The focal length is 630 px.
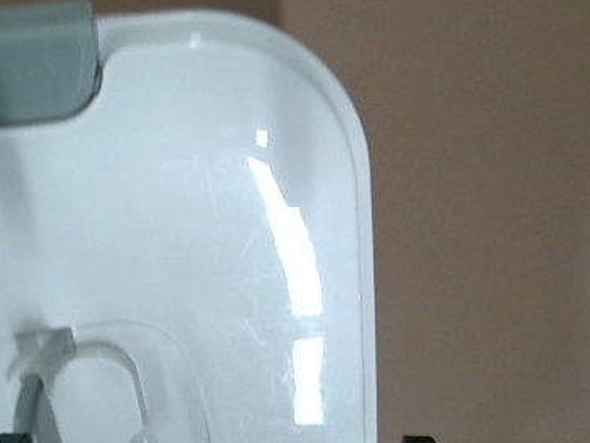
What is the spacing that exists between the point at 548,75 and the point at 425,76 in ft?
0.244

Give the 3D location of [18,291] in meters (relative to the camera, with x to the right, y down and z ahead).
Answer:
(-0.096, 0.024, 0.212)

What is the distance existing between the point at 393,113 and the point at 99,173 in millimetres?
214

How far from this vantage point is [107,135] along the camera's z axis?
19.7 centimetres

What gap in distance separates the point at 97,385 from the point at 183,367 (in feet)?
0.109

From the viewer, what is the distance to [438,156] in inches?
15.14

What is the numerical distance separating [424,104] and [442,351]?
0.172 meters

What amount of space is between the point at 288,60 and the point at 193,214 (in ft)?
0.197

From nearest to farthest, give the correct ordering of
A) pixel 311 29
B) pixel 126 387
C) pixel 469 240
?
1. pixel 126 387
2. pixel 311 29
3. pixel 469 240

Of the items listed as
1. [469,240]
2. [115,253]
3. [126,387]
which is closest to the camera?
[115,253]

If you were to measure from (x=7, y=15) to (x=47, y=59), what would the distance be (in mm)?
18

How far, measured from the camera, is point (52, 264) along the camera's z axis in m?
0.210

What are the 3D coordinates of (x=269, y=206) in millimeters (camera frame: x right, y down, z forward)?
(-9, -5, 217)

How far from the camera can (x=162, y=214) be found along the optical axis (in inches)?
8.29

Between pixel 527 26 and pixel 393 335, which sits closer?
pixel 527 26

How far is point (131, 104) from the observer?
7.67 inches

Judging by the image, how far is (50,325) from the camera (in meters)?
0.219

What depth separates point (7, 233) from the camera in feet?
0.665

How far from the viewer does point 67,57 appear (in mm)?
183

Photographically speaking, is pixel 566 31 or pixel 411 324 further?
pixel 411 324

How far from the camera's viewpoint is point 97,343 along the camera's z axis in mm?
225

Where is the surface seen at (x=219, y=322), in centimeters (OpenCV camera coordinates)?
(-2.9, 3.8, 23.2)

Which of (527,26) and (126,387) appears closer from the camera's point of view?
(126,387)
